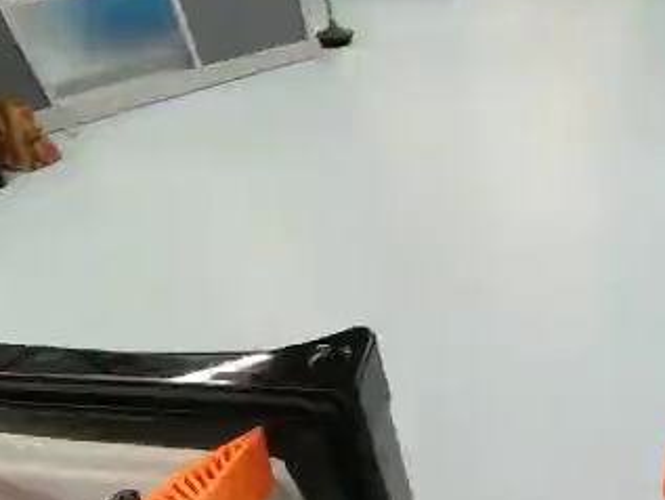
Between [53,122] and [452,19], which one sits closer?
[53,122]

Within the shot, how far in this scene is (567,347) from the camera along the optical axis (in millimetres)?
1188

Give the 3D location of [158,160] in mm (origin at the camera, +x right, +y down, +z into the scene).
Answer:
(-815, -414, 2912)

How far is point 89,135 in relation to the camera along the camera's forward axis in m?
3.430

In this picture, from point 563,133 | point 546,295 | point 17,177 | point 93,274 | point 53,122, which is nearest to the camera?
point 546,295

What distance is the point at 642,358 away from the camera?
1093 mm

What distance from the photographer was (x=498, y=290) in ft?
4.752

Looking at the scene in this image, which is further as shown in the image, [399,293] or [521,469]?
[399,293]

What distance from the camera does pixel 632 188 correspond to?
5.912 feet

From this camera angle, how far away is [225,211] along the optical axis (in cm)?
226.7

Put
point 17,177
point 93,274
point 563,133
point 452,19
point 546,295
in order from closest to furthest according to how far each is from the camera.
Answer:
point 546,295, point 93,274, point 563,133, point 17,177, point 452,19

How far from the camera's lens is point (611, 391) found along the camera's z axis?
3.378ft

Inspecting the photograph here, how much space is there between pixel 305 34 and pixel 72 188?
2216 millimetres

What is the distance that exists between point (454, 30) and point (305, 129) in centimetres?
227.4

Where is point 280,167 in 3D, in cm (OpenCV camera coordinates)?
(-21.4, -36.8, 256.7)

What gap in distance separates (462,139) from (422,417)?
171.0 centimetres

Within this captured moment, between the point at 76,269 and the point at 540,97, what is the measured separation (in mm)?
2380

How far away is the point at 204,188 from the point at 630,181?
1830 millimetres

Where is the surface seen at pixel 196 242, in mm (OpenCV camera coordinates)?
(-479, -10, 2095)

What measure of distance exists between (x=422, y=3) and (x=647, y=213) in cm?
471.6

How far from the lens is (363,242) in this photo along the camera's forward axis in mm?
1845

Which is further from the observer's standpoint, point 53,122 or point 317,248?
point 53,122

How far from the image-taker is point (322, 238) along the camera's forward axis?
192.7 centimetres
